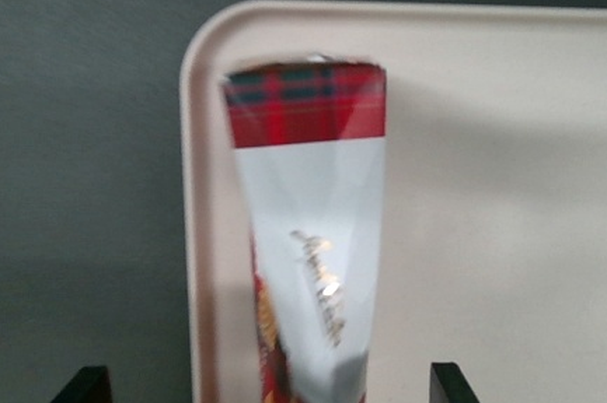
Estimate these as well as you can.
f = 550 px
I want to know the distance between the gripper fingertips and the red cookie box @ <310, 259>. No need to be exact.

41 millimetres

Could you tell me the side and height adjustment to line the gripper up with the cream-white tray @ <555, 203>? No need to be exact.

129 millimetres right; 34 millimetres up

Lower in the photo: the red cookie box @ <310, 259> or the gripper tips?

the gripper tips

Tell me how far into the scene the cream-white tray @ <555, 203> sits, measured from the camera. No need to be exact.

252 millimetres

